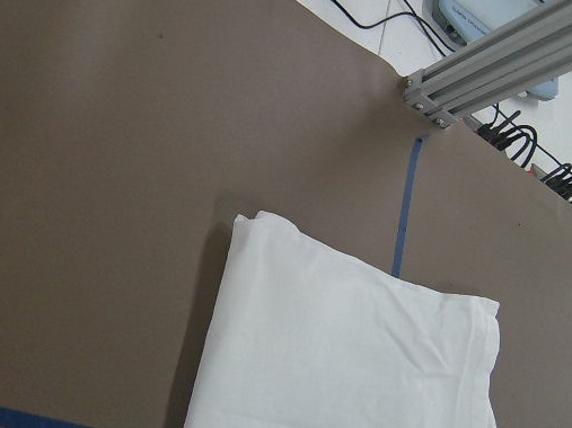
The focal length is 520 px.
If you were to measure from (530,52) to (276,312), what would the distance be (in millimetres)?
310

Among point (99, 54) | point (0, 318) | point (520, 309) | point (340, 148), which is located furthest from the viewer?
point (520, 309)

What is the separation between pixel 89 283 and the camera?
33.7 cm

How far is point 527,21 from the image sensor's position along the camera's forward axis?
0.444 m

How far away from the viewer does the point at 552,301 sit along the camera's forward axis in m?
0.638

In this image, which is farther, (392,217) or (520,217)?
(520,217)

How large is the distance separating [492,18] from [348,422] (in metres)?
0.706

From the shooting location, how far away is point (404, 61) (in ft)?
2.442

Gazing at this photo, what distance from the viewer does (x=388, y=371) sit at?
0.462m

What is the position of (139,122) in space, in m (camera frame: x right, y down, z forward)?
(-0.106, -0.067, 0.381)

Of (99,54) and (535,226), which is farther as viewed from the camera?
(535,226)

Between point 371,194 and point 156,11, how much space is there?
247 mm

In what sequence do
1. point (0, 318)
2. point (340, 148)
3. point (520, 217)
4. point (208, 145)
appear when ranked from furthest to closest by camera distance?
point (520, 217) → point (340, 148) → point (208, 145) → point (0, 318)

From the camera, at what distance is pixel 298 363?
0.411 metres

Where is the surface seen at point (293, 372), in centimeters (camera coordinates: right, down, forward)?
(0.6, 12.3, 40.6)

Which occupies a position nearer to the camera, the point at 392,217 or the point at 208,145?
the point at 208,145

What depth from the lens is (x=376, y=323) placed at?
0.467m

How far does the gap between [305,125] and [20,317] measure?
0.276 metres

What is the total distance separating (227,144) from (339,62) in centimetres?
16.4

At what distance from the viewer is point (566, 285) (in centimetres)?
66.6

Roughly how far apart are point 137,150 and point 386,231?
246mm

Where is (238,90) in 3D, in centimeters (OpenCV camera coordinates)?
(-3.9, -10.3, 43.8)

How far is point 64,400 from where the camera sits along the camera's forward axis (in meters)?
0.313
